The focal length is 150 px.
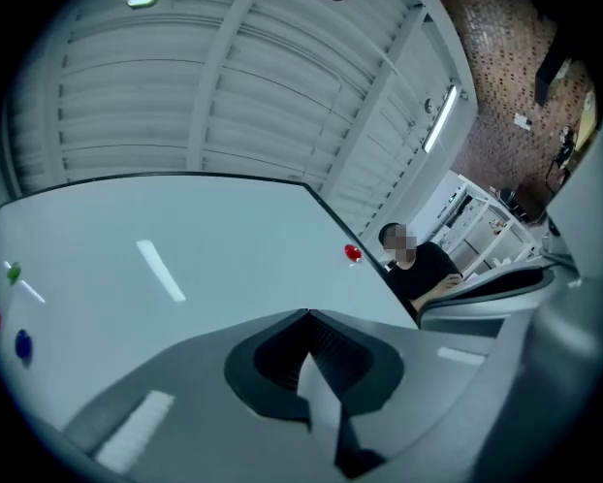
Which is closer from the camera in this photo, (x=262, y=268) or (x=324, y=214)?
(x=262, y=268)

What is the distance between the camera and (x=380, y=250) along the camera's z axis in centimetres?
339.2

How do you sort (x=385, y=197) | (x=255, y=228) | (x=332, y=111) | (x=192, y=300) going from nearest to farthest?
(x=192, y=300) < (x=255, y=228) < (x=332, y=111) < (x=385, y=197)

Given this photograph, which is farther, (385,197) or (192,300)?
(385,197)

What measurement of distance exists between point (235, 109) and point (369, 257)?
1.434 metres

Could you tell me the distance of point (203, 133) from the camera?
33.83 inches

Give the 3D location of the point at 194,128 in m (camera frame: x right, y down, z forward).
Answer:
(-0.789, -0.818, 0.768)

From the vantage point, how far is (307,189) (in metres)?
0.363

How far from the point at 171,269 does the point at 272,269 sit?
0.365ft

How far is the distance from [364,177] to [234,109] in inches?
70.54

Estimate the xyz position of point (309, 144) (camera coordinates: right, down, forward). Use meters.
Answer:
(0.081, -1.007, 1.342)

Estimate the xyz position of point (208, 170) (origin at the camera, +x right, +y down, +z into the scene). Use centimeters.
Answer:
(-86.1, -65.5, 115.1)

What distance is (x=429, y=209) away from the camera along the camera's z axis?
308.8 cm

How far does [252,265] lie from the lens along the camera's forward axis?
0.157m

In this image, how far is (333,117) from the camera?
1.200m

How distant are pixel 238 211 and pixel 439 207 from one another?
4792 millimetres

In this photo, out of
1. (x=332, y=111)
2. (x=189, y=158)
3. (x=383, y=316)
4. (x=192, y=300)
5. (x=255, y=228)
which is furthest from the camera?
(x=332, y=111)

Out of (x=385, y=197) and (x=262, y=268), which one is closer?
(x=262, y=268)

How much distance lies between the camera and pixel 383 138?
5.011 feet

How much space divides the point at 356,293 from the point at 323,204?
8.57 inches

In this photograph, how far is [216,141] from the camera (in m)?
1.007

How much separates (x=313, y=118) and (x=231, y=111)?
75.2cm

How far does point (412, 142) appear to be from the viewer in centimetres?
170.2
